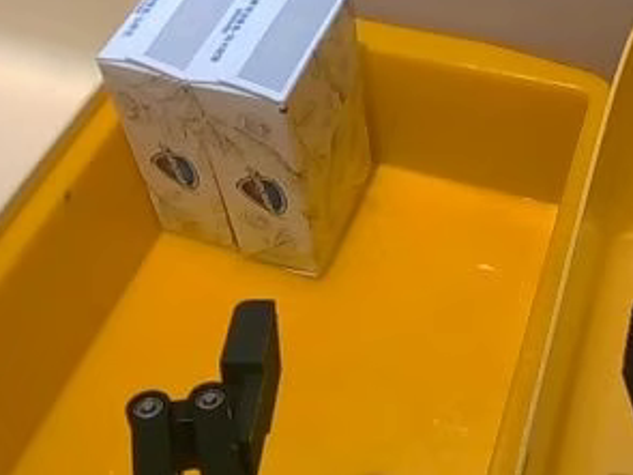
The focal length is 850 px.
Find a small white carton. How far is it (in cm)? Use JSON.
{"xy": [234, 65], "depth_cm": 27.0}
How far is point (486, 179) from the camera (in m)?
0.36
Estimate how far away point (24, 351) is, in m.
0.28
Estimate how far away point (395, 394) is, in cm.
30.5
